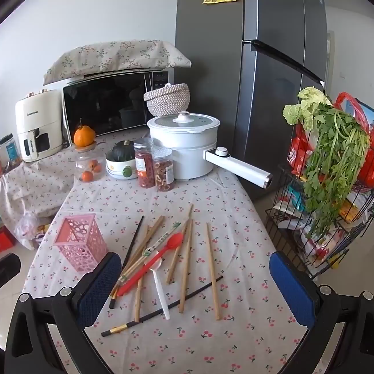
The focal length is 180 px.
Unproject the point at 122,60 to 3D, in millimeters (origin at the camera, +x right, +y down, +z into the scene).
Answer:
(-251, -487, 519)

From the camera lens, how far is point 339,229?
323 millimetres

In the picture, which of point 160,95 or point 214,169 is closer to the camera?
point 160,95

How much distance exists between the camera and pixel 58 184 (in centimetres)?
63.8

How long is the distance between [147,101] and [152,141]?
0.214 metres

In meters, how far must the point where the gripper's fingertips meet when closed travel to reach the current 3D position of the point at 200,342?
0.195

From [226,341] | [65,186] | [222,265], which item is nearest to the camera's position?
[226,341]

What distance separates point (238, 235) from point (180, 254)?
0.139 m

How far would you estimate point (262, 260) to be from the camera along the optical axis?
1.033 feet

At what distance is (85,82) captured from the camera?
1.635 ft

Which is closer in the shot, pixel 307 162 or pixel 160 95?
pixel 307 162

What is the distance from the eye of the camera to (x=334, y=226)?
1.092ft

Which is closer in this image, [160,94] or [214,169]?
[160,94]

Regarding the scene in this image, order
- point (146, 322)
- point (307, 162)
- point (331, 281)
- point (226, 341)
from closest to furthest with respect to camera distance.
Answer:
point (226, 341), point (146, 322), point (307, 162), point (331, 281)

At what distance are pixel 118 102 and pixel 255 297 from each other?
76.6 cm

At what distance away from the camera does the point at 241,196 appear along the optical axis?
505 millimetres

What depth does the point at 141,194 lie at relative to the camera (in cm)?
51.3

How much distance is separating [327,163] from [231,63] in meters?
0.567

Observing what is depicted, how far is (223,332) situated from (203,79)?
0.918 metres

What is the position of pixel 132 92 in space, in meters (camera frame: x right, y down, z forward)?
(-0.226, -0.387, 0.630)

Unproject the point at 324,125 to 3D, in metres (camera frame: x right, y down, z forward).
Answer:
(0.228, -0.112, 0.220)

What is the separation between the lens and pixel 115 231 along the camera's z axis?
1.293ft

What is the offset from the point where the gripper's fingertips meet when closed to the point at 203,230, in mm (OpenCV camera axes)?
(29, 53, 276)

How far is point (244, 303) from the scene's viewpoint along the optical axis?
0.243 m

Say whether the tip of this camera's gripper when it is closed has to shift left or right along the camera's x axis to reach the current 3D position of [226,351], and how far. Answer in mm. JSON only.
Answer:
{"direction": "right", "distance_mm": 48}

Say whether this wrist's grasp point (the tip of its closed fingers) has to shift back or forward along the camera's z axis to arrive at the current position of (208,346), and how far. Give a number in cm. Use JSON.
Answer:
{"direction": "forward", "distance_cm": 5.7}

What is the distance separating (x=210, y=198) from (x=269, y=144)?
1.540 feet
